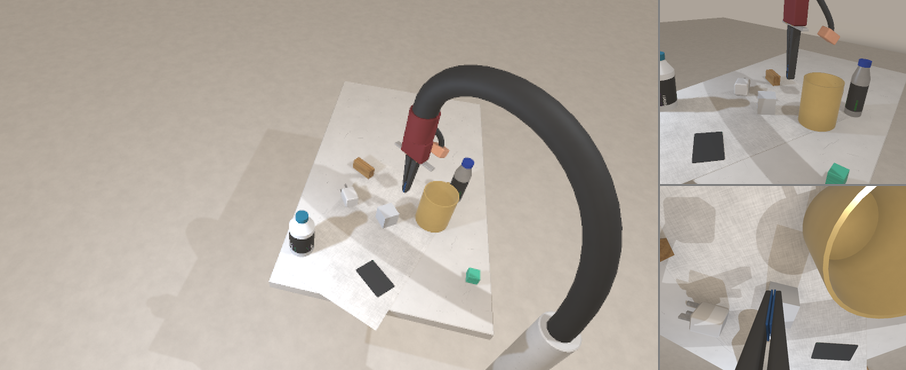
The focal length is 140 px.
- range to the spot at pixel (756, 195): 15cm.
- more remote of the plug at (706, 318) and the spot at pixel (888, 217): The plug at (706, 318).
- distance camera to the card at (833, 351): 28cm.
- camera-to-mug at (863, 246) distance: 17cm.
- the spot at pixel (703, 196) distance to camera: 15cm.
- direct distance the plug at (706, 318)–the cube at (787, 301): 12cm.
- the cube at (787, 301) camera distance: 17cm.
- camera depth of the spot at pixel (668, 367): 155cm.
